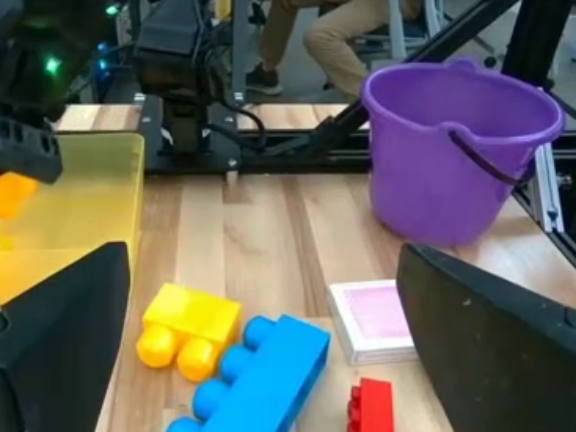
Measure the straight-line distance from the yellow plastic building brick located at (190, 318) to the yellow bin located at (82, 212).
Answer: 20.7 cm
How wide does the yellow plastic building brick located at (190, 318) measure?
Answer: 6.3 cm
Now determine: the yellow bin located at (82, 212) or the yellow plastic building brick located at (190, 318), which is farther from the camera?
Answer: the yellow bin
